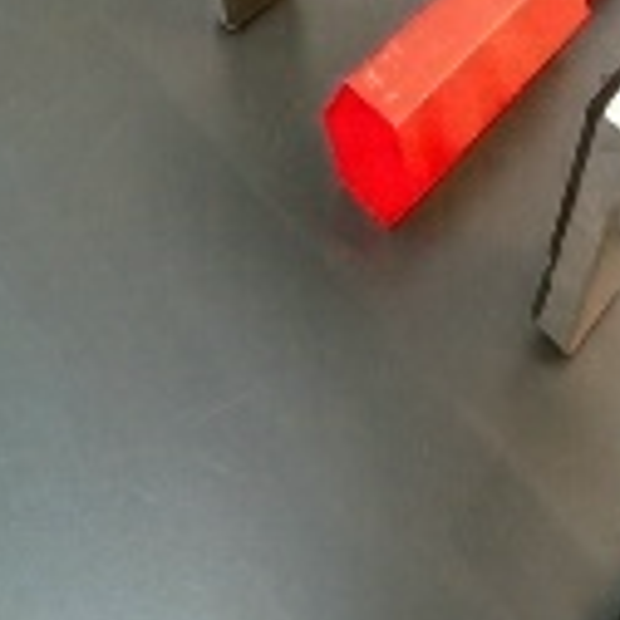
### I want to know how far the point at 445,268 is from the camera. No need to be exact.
0.14 m

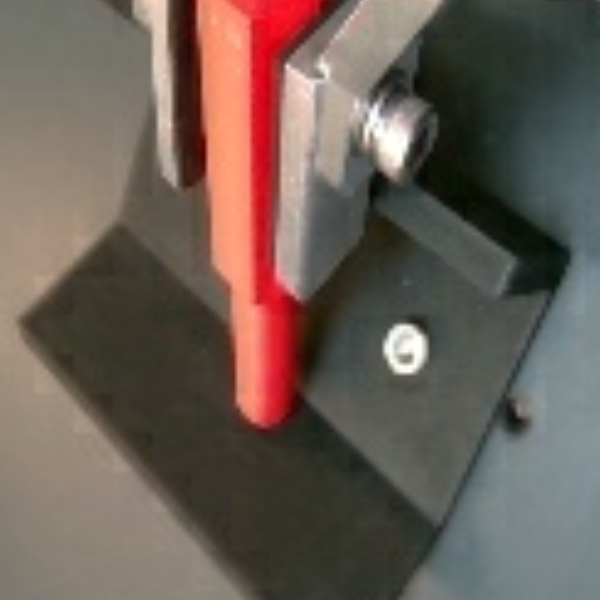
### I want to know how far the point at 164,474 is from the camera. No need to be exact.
0.19 m

